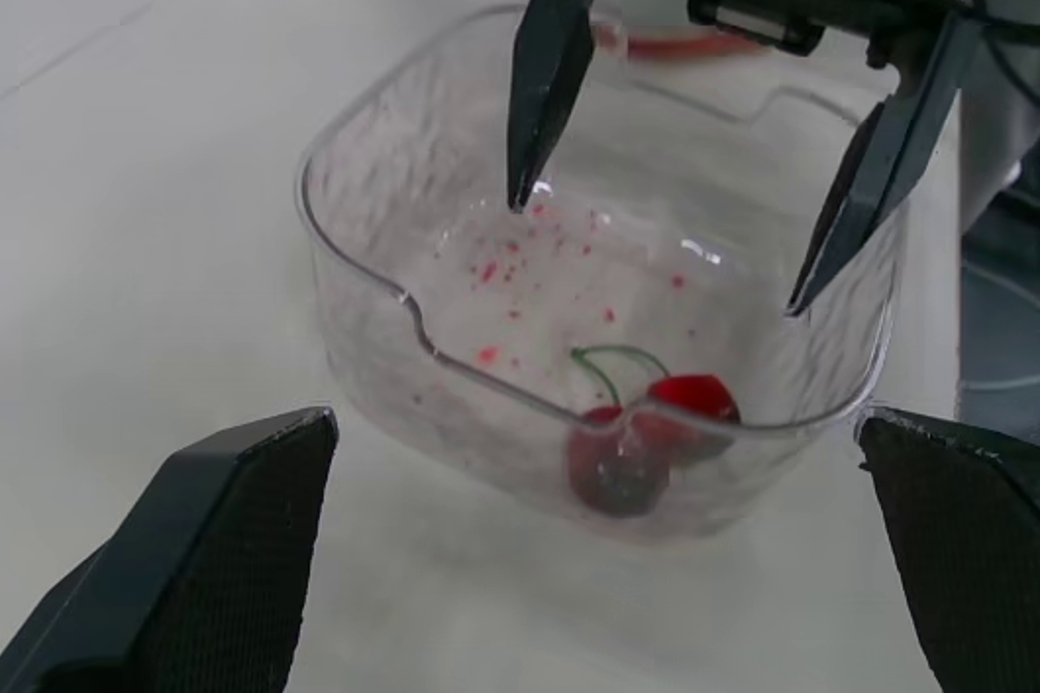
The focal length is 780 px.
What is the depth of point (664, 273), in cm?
29.0
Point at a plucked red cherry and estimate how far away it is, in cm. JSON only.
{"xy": [617, 470], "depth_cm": 21.8}
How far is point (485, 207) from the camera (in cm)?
29.8
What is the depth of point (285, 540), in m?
0.08
